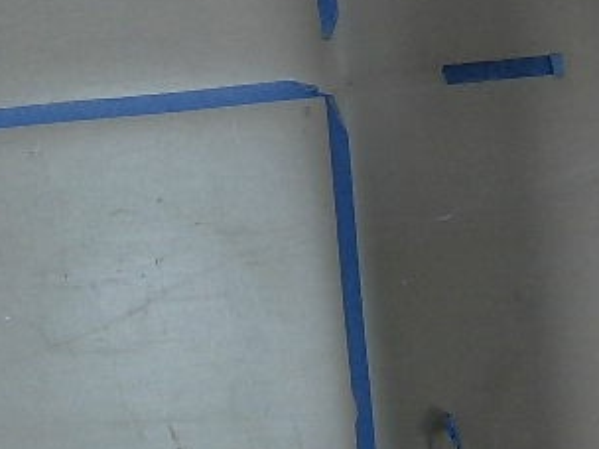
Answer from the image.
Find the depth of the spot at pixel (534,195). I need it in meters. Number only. 0.476
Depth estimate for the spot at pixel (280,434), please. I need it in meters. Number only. 0.507
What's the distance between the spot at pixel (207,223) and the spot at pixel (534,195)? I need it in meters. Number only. 0.172
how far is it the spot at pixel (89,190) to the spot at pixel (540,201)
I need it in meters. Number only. 0.236
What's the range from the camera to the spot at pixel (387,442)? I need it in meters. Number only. 0.507
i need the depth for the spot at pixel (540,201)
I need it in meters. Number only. 0.477
